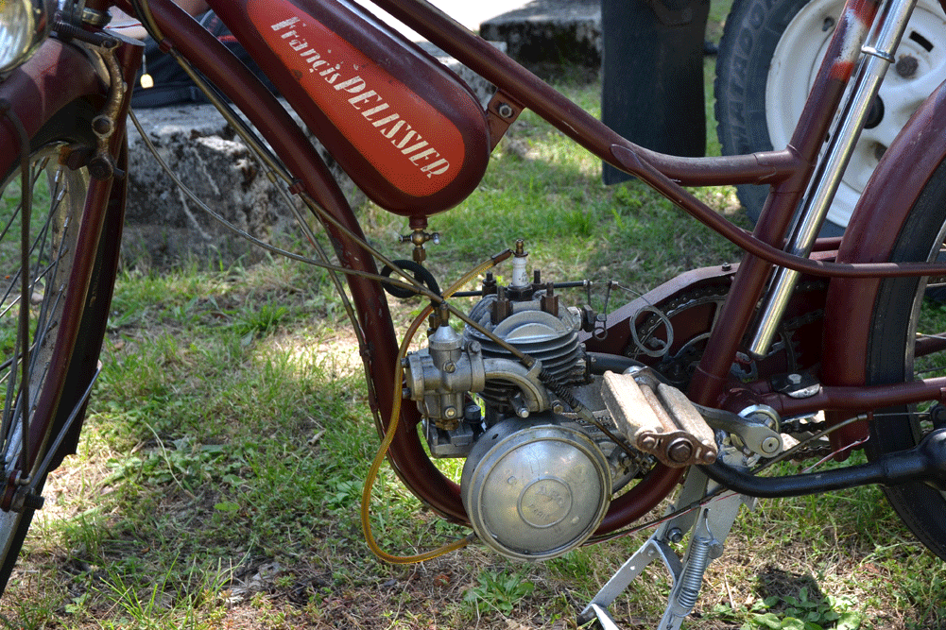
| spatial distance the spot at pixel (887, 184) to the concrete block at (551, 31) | 2.64 meters |
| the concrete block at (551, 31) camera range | 3.83 meters |
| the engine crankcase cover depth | 1.27 meters |
